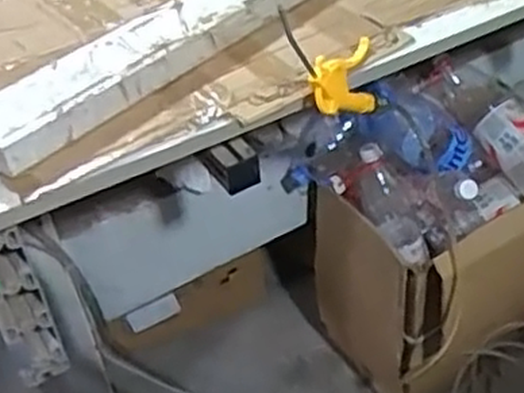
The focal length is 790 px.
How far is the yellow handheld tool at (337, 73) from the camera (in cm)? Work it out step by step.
Opposite edges: (362, 36), (362, 113)
Real span across the view ≈ 8.4 cm
Apparent span = 113 − 36 = 77 px
Depth = focal length × real span / apparent span = 790 × 8.4 / 77 = 86.2 cm
